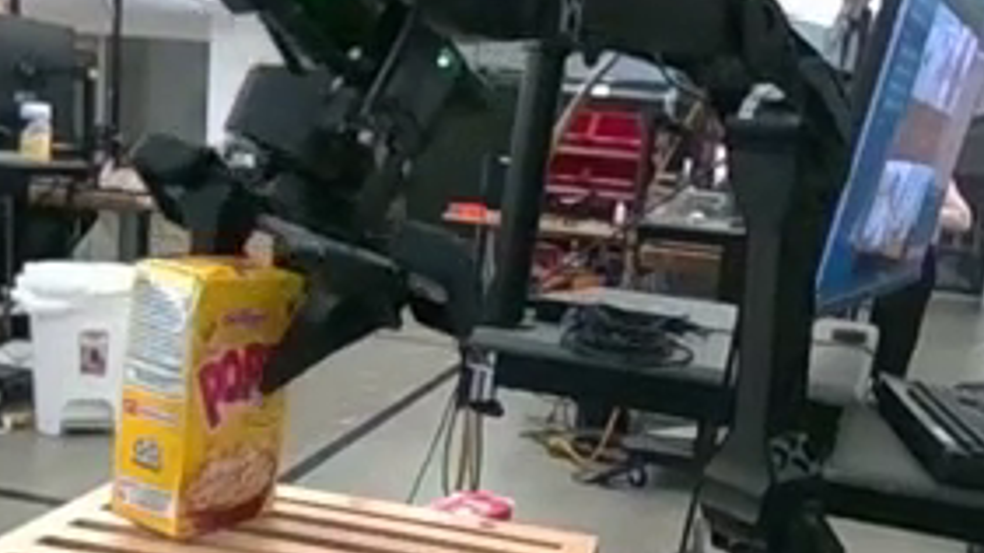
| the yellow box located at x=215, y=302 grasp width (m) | 0.073 |
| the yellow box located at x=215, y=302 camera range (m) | 0.504 |
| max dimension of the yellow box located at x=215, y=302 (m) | 0.129 |
